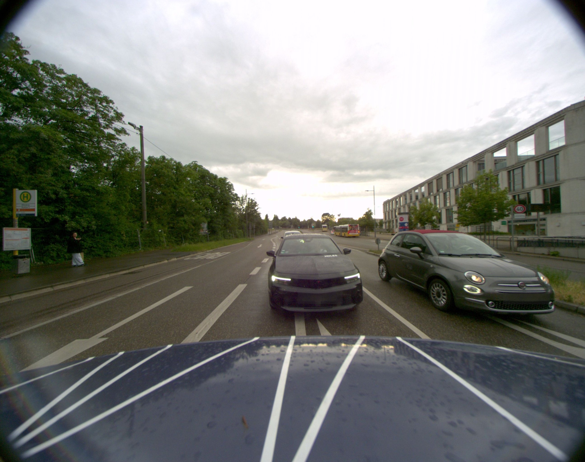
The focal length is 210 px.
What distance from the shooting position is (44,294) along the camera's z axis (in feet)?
21.0

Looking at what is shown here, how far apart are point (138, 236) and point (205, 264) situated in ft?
33.2

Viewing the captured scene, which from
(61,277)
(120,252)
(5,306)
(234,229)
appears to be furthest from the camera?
(234,229)

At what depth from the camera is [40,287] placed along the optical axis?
22.2 feet

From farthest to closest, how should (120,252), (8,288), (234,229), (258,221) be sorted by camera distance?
(258,221), (234,229), (120,252), (8,288)

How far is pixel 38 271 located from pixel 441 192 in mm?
63199

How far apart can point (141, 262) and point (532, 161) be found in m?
46.0

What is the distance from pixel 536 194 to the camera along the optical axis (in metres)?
27.6

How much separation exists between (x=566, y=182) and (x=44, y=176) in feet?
152

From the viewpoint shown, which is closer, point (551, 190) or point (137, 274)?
point (137, 274)

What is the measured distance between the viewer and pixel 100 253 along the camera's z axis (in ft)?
44.9

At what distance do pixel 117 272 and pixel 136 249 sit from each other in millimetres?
9390

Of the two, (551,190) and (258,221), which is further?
(258,221)

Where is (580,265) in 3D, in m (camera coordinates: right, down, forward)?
(13.89, 1.58, 9.95)

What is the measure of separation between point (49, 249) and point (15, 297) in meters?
7.44

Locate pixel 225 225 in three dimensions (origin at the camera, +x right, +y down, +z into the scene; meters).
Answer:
(-13.29, -1.47, 40.24)

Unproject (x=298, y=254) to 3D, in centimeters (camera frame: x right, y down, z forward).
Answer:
(15, 61, 601)

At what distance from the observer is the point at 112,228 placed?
14412mm

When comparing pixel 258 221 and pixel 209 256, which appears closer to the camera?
pixel 209 256

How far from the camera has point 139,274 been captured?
31.9ft

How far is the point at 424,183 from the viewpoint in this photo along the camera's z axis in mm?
57789

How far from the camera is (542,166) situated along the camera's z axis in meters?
27.0

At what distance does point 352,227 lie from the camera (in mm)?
46128
